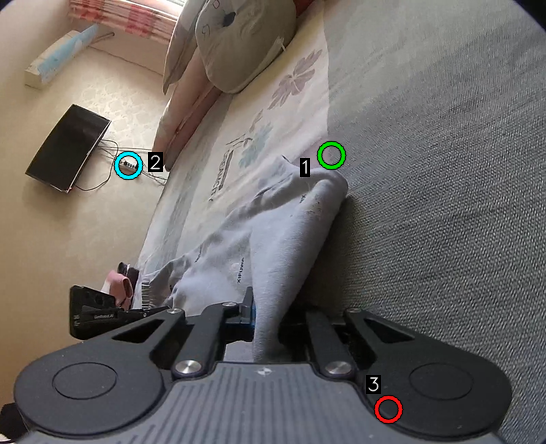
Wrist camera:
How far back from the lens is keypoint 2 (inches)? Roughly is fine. About 69 inches.
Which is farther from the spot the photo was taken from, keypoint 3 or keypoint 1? Looks like keypoint 1.
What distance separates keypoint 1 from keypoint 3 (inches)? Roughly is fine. Estimated: 6 inches.
